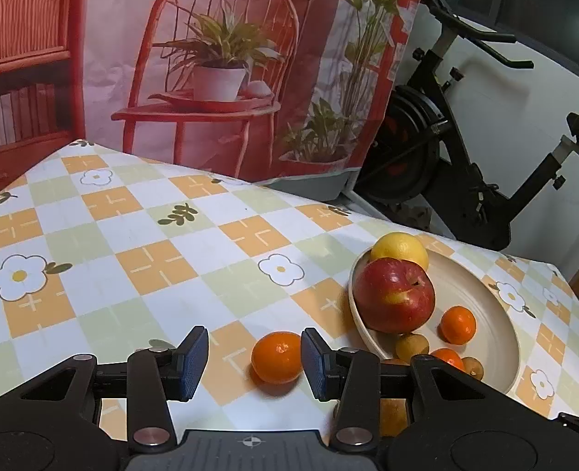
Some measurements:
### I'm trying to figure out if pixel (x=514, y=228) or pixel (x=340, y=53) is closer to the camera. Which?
pixel (x=340, y=53)

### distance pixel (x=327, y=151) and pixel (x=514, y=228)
~880 mm

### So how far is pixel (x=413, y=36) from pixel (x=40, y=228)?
~1374 mm

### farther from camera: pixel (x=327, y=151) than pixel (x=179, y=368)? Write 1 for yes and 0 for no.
1

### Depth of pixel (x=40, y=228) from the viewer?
~268 mm

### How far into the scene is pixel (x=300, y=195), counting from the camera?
~1203 mm

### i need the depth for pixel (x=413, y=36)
~1128 mm

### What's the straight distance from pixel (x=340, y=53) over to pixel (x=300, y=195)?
~507 mm

